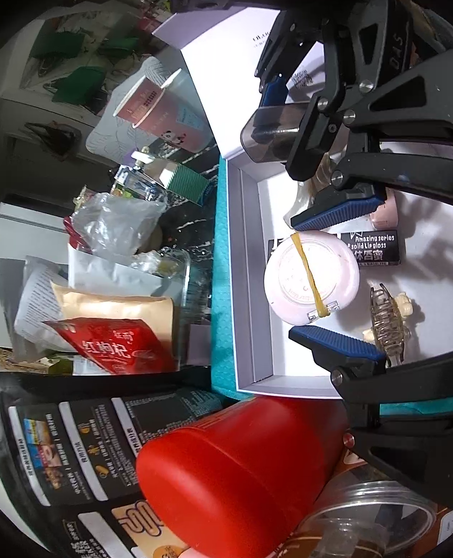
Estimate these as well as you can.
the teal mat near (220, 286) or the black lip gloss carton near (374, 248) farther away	the teal mat
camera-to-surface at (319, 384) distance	14.2 centimeters
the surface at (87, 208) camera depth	27.3 centimeters
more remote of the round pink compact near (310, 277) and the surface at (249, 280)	the surface at (249, 280)
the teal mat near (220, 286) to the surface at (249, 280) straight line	6.3 centimeters
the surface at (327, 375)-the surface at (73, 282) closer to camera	the surface at (327, 375)
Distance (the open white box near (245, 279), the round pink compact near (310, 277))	8.4 centimeters
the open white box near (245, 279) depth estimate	19.1 centimeters
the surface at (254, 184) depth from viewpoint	23.5 centimeters
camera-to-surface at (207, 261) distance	29.7 centimeters
